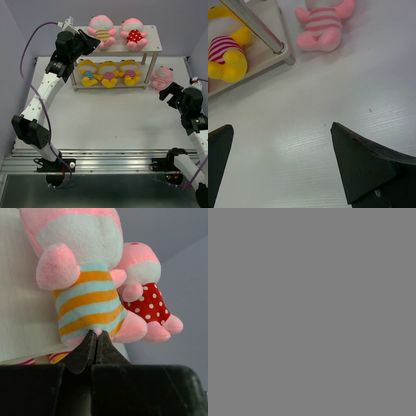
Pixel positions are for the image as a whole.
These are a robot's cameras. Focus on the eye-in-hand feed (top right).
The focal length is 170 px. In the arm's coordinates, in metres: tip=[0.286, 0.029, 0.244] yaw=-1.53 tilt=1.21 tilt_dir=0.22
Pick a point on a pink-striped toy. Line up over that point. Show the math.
Pink-striped toy: at (324, 23)
Where the gripper would land: (334, 143)
Offset right in the image ≈ 0.016 m (measured in the arm's xy plane; from this camera angle, the point appears left of the landing spot)
Offset up in the image ≈ 0.222 m
Image right, in the arm's axes = (cos(yaw), sin(yaw)) = (cos(-1.53), sin(-1.53)) = (0.041, -0.999)
Image up, in the arm's axes = (-sin(yaw), cos(yaw)) = (0.999, 0.041)
Move = offset right × image right + offset up × image up = 0.016 × (0.041, -0.999) + 0.222 × (0.999, 0.041) = (0.222, -0.007) m
Target = tip + move = (0.286, 0.029) + (0.222, -0.007) = (0.508, 0.022) m
Distance to move = √(0.222² + (-0.007)²) = 0.222 m
Lined up already (within 0.02 m)? 0.222 ≥ 0.02, so no
